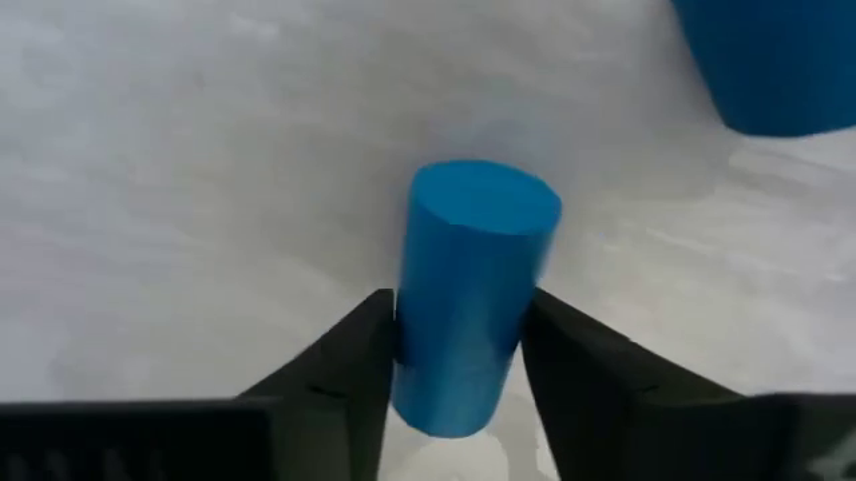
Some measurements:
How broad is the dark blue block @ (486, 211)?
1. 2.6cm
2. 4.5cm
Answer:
1.
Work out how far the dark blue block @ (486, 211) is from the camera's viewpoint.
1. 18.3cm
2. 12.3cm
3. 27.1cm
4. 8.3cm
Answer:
4.
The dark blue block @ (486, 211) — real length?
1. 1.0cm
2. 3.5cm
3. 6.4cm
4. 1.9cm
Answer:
3.
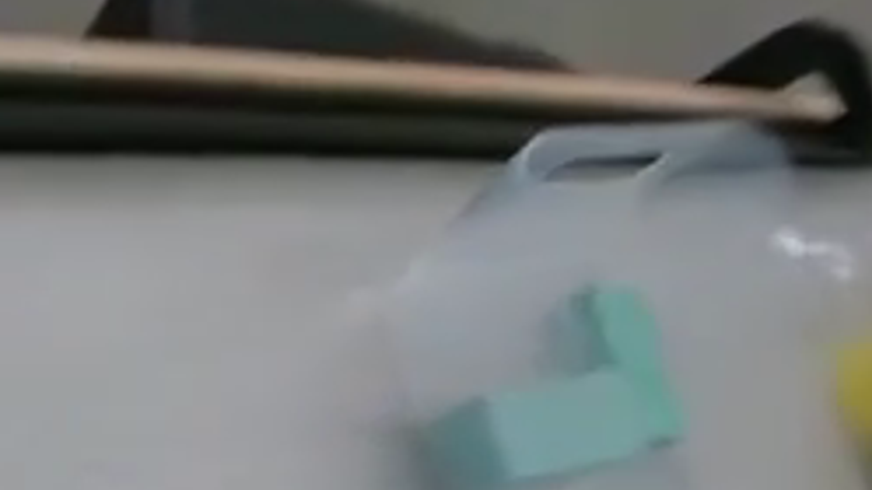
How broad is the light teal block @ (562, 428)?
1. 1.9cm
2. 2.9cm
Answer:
2.
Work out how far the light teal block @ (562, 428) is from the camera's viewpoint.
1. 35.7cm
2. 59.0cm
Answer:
1.
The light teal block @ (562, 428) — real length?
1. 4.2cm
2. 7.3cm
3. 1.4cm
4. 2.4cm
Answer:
2.
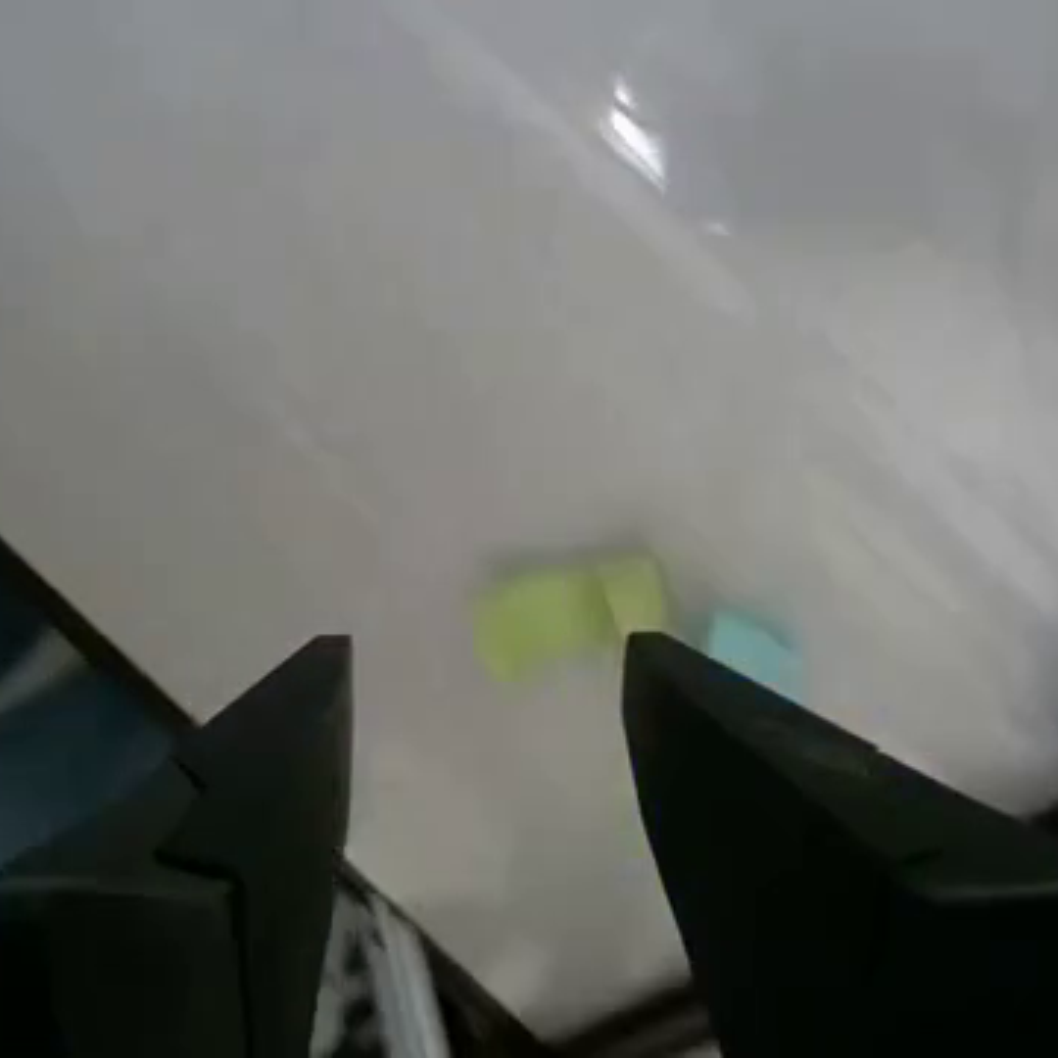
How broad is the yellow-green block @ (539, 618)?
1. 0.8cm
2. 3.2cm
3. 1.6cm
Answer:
2.
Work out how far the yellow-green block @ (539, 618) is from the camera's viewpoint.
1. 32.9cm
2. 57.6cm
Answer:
1.
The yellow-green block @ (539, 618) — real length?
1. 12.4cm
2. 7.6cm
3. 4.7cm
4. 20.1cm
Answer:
3.
